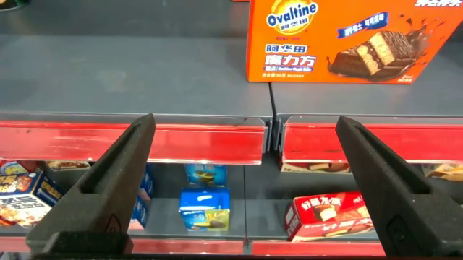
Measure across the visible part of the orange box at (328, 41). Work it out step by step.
True span ≈ 16.4 cm
Edges: (247, 41), (444, 41)
Span in the image = 444 − 247 = 197 px
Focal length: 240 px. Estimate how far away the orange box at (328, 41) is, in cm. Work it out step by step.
Distance from the camera = focal length × true span ÷ span in the image = 240 × 16.4 ÷ 197 = 20.0 cm
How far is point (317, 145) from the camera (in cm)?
21.0
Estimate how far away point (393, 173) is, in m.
0.086
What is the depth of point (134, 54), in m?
0.268
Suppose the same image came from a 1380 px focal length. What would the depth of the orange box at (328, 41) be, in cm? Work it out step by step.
Distance from the camera = focal length × true span ÷ span in the image = 1380 × 16.4 ÷ 197 = 114.9 cm
